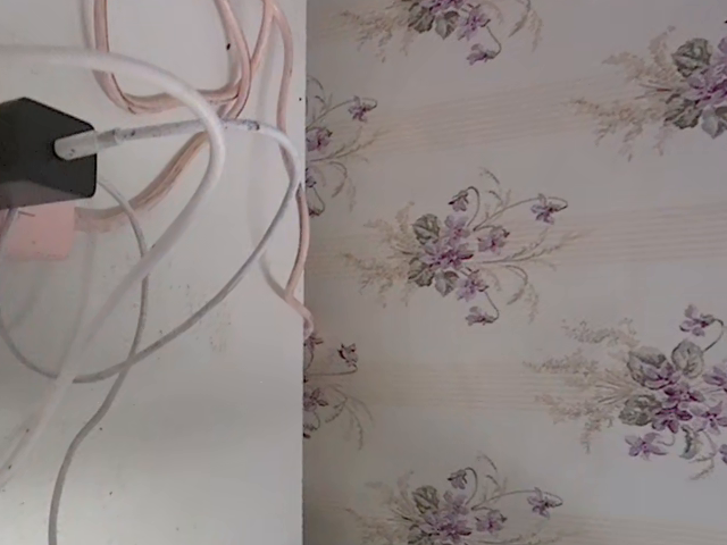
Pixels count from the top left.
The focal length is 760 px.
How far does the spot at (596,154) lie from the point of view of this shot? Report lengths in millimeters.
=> Roughly 739 mm
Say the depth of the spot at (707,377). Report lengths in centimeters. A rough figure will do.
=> Roughly 71 cm
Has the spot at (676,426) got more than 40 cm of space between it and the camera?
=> Yes
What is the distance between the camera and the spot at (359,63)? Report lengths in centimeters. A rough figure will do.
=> Roughly 79 cm
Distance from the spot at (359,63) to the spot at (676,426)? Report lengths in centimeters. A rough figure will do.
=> Roughly 40 cm
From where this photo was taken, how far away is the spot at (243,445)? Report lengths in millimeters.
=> Roughly 593 mm
